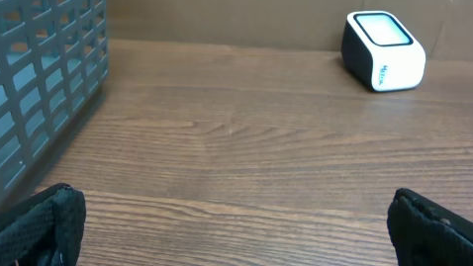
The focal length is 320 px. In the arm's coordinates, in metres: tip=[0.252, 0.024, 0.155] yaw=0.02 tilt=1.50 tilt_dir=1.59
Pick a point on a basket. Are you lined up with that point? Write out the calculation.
Basket: at (11, 38)
Where the gripper would land if lowered straight down: below the image
Offset right in the image ≈ -0.160 m
Offset up in the image ≈ 0.153 m
Image right, in the arm's axes = (cos(yaw), sin(yaw)) = (cos(0.02), sin(0.02)) = (1.000, 0.020)
Image up, in the arm's axes = (-sin(yaw), cos(yaw)) = (-0.020, 1.000)
Move = offset right × image right + offset up × image up = -0.160 × (1.000, 0.020) + 0.153 × (-0.020, 1.000) = (-0.163, 0.150) m
Goal = tip + move = (0.252, 0.024) + (-0.163, 0.150) = (0.089, 0.174) m
Length of the move = √((-0.163)² + 0.150²) = 0.222 m
Lined up (within 0.02 m)? 0.222 ≥ 0.02, so no
